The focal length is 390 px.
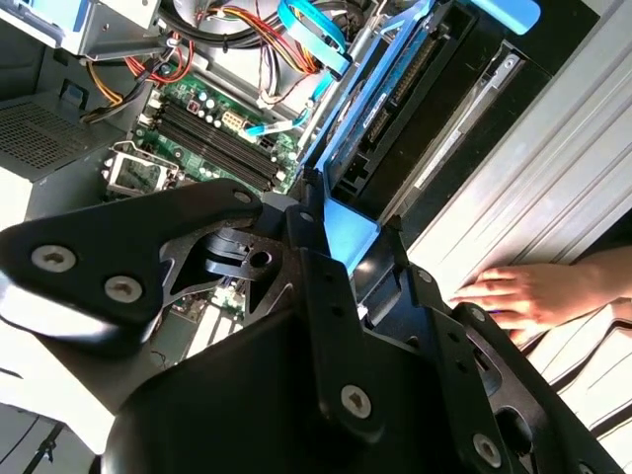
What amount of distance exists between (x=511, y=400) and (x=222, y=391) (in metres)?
0.07

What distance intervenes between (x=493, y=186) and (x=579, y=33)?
236 mm

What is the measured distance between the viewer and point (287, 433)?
0.203 feet

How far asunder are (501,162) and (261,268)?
38.5 cm

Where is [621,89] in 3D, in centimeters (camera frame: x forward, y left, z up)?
(37.9, -30.1, 14.3)

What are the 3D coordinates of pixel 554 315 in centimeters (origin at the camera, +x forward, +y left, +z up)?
(44.1, -27.3, -9.1)

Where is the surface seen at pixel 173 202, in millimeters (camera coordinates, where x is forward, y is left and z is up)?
(94, 34, 8)

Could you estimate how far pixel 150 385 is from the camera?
0.06m

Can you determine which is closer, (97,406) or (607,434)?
(97,406)

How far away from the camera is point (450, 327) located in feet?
0.32

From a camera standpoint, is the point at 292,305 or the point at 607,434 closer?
the point at 292,305

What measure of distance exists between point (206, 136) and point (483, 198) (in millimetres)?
312

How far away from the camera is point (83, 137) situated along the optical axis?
369 millimetres

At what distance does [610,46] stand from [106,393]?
0.48 metres

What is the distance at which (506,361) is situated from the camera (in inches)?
4.00

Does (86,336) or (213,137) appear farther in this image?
(213,137)

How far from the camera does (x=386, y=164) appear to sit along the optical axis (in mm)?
145

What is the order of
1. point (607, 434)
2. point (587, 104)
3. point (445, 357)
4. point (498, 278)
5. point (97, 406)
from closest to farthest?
point (97, 406) → point (445, 357) → point (587, 104) → point (498, 278) → point (607, 434)

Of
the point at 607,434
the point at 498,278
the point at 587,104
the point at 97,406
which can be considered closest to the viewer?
the point at 97,406

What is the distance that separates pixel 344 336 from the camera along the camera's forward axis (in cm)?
7.6

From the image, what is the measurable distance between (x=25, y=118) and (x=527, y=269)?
1.783 ft

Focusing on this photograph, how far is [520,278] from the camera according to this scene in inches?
17.91

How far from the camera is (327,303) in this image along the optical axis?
3.26 inches
